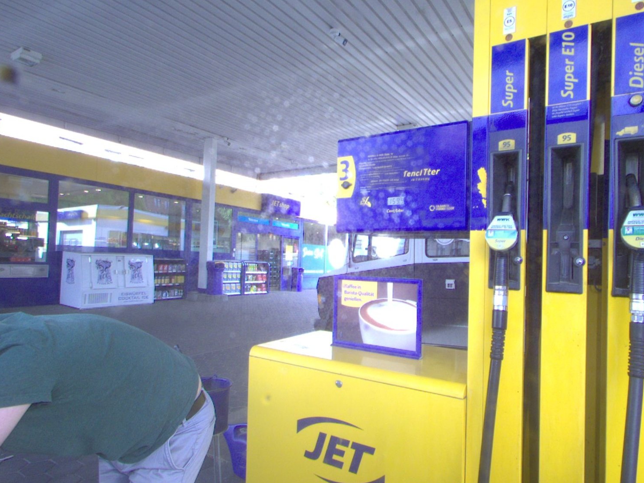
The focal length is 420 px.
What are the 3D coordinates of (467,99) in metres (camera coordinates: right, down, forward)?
(0.42, -0.38, 1.19)

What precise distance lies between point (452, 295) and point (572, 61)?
444 cm

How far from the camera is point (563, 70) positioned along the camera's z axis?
128cm

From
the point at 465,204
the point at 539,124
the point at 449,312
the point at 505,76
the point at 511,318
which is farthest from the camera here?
the point at 449,312

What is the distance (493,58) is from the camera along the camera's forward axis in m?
1.16

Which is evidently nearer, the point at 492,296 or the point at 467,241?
the point at 467,241

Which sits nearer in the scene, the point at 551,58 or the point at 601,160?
the point at 551,58

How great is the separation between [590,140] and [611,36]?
238 millimetres

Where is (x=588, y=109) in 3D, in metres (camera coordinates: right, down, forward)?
(0.70, -0.33, 1.08)

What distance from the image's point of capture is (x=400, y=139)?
5.09ft

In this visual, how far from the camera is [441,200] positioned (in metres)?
1.24

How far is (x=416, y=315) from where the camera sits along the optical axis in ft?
18.3

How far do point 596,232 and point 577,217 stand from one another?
65 mm

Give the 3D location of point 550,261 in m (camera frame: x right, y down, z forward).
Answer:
(0.64, 0.05, 1.15)

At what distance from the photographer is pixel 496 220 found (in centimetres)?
111

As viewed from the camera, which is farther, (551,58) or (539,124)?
(539,124)

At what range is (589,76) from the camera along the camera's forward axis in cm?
108

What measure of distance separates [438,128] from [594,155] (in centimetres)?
48

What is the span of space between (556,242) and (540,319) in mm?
4058

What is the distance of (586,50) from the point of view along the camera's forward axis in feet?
3.51

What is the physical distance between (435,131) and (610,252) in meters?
0.56

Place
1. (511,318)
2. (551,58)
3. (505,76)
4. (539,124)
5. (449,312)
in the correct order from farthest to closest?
(449,312)
(511,318)
(539,124)
(505,76)
(551,58)

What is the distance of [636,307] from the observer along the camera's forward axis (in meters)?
4.25
